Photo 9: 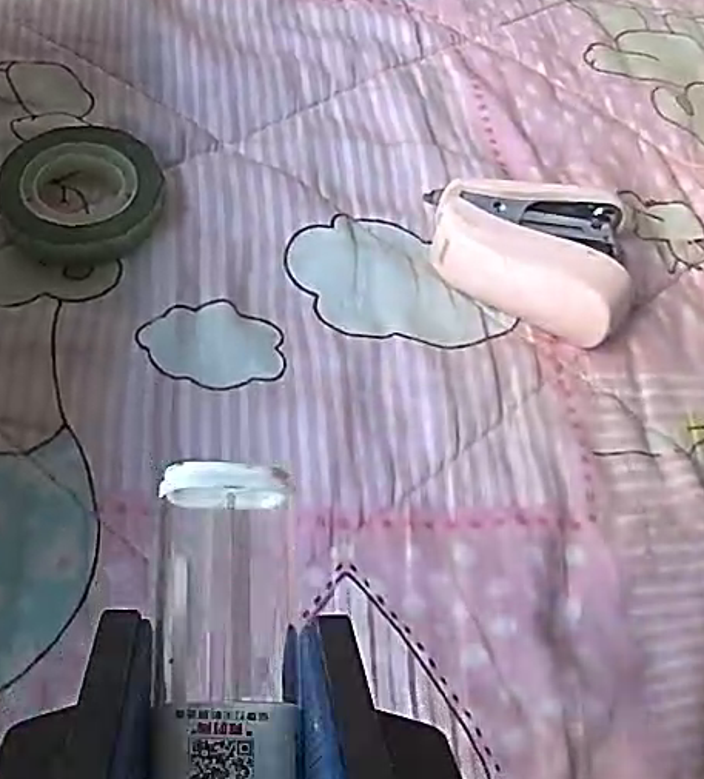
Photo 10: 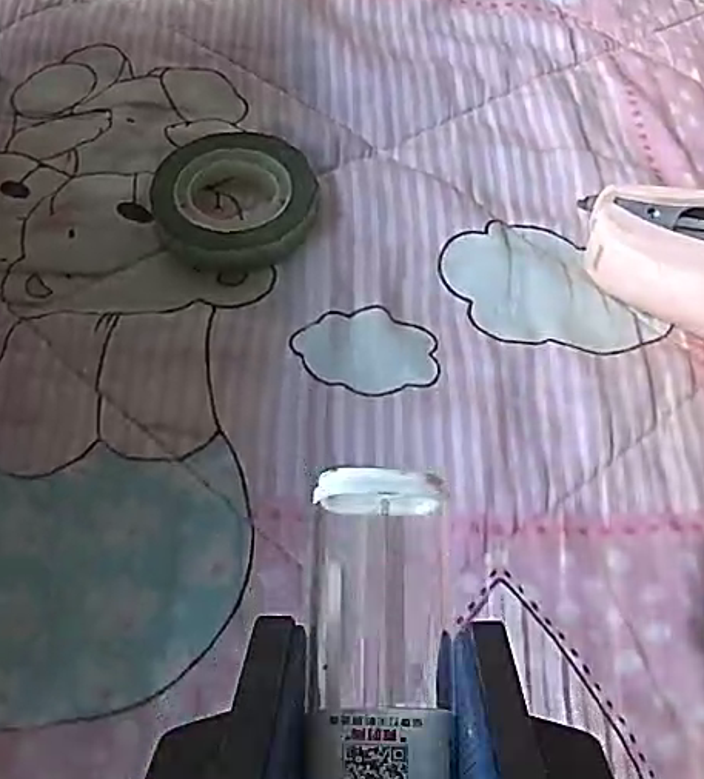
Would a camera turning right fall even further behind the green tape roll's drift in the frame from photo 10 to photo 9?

yes

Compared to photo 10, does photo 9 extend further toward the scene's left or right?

right

